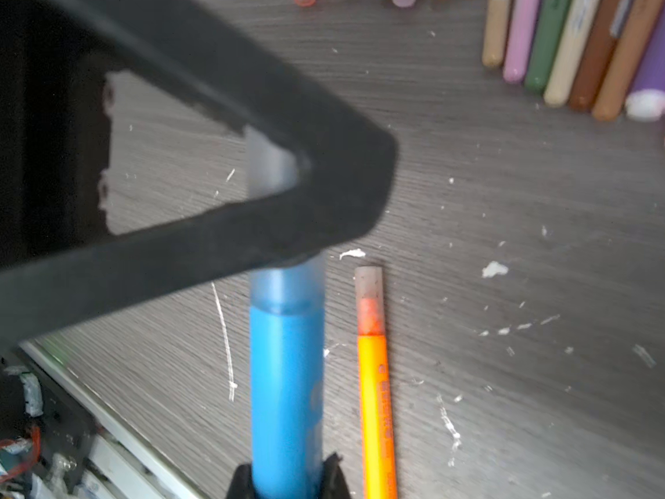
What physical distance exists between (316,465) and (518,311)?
0.154m

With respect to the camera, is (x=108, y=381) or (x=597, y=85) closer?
(x=597, y=85)

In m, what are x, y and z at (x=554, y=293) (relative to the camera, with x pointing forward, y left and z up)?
(0.195, -0.102, -0.019)

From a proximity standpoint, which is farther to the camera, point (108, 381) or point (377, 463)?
point (108, 381)

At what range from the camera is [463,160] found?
0.720ft

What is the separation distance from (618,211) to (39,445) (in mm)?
442

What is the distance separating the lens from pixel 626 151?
192 millimetres

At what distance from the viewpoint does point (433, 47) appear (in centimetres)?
23.5

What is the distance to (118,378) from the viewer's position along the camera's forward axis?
0.305 metres

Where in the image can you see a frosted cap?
(283, 282)

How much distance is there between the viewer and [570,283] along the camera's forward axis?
0.193 m

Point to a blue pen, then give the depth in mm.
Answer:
(288, 379), 71 mm

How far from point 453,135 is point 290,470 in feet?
0.635

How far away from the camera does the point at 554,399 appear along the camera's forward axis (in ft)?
0.618

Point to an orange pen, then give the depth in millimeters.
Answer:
[378, 427], 204 millimeters

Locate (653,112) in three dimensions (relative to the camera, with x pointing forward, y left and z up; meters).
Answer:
(0.182, -0.133, 0.053)

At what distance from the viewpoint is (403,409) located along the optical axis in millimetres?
213

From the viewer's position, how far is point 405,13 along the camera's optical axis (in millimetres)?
246

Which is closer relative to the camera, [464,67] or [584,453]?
[584,453]

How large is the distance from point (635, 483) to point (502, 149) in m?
0.148
